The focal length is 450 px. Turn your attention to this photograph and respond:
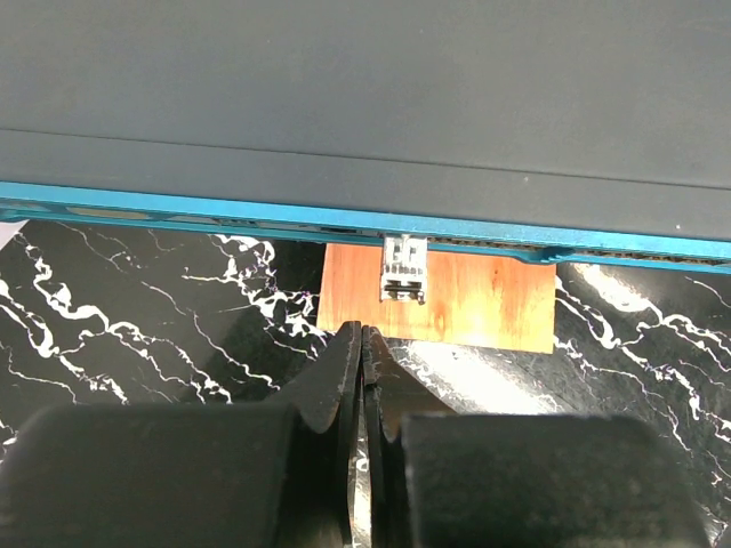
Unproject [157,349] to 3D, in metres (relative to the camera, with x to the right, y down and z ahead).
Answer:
(-0.197, 0.067, 0.415)

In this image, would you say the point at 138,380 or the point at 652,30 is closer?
the point at 652,30

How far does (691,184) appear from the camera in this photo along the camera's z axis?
0.431ft

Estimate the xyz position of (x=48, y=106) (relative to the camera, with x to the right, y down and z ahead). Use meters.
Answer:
(-0.093, -0.050, 0.129)

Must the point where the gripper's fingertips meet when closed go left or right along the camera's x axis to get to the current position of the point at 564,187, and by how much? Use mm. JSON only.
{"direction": "right", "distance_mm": 60}

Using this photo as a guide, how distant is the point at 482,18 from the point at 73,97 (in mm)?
124

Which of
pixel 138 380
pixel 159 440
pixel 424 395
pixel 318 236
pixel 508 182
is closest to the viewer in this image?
pixel 159 440

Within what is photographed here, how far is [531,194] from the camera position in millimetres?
130

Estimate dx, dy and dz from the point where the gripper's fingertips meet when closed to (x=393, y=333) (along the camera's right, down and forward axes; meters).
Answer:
(0.026, 0.033, 0.266)

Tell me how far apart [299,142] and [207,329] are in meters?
0.33

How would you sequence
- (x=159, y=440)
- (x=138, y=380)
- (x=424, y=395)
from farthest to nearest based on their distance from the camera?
(x=138, y=380)
(x=424, y=395)
(x=159, y=440)

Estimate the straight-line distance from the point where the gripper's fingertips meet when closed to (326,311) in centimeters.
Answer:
27.0

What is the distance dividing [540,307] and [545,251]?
287 millimetres

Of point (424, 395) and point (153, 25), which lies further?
point (153, 25)

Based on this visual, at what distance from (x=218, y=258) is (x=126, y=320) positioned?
104 millimetres

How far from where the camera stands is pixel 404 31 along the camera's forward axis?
13.4 centimetres

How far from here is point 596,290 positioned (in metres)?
0.44

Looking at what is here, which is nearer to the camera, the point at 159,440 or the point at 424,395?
the point at 159,440

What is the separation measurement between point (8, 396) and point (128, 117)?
409mm

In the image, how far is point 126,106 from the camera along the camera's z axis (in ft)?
0.43

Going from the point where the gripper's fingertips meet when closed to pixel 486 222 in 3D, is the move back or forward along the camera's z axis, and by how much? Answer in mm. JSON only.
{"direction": "back", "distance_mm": 19}

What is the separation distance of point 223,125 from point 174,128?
14 millimetres

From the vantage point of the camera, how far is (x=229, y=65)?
132 mm

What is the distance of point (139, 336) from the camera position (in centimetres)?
41.7

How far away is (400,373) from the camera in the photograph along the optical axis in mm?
97

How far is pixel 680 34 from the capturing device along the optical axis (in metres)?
0.14

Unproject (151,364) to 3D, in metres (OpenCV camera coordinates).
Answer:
(-0.202, 0.081, 0.413)
